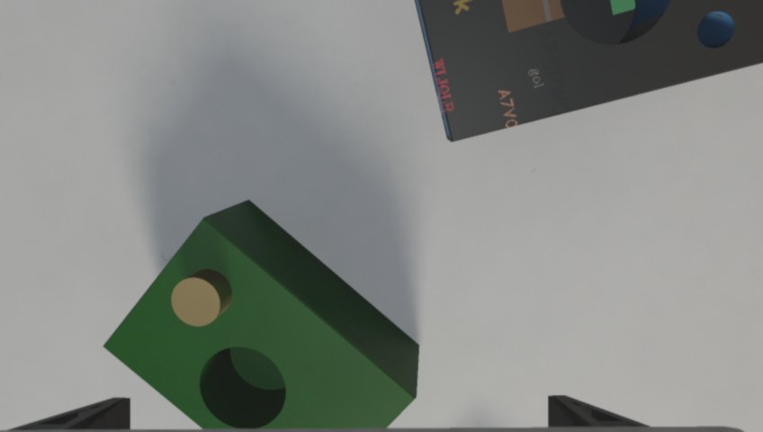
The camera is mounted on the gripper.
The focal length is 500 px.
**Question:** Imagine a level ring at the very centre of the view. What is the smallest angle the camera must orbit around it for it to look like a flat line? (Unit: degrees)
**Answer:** 79 deg

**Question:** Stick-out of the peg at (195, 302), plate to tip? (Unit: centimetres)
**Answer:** 1 cm

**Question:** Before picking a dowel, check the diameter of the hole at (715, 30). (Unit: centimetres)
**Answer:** 1 cm

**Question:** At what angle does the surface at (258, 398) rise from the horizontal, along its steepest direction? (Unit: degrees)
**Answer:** 90 deg

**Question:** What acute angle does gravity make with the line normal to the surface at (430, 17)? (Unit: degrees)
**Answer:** 0 deg

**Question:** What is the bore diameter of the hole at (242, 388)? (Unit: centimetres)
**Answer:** 3 cm

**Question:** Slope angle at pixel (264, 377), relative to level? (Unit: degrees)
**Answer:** 0 deg

